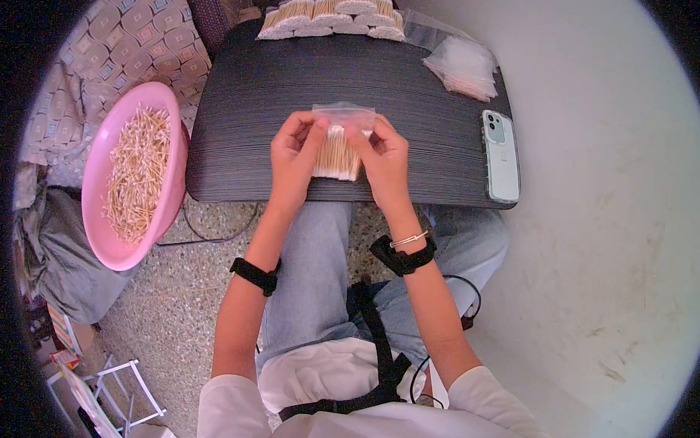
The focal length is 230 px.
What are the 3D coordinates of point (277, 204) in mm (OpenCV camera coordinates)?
(-86, -18, 267)

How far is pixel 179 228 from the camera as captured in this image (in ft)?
2.51

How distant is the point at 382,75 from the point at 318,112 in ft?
0.56

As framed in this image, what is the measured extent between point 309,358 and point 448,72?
0.54 m

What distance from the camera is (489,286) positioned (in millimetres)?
577

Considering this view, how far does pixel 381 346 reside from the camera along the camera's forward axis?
0.38 m

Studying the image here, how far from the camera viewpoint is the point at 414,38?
33.4 cm

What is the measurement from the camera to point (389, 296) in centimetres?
46.9

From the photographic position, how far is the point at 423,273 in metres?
0.30

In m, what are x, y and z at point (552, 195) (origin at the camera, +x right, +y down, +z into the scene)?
(0.384, -0.052, 0.318)

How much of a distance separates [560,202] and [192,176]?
640 millimetres

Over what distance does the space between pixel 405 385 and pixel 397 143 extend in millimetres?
403

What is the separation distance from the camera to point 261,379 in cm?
33.0

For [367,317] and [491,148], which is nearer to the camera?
[491,148]

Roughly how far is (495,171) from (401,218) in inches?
7.92

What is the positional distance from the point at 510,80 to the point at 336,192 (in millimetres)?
435

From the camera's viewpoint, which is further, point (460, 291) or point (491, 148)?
point (460, 291)

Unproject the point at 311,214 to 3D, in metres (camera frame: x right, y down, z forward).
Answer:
(-0.055, -0.006, 0.330)

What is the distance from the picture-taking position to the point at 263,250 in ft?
0.90

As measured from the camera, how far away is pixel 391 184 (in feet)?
0.90
